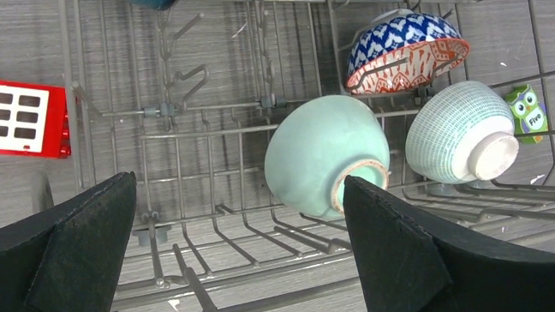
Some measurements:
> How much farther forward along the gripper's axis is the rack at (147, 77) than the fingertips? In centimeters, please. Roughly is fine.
21 cm
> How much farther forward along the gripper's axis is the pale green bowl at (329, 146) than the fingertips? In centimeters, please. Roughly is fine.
11 cm
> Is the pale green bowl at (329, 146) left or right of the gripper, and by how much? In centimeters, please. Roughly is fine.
7 cm to the right
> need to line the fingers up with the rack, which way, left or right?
Left
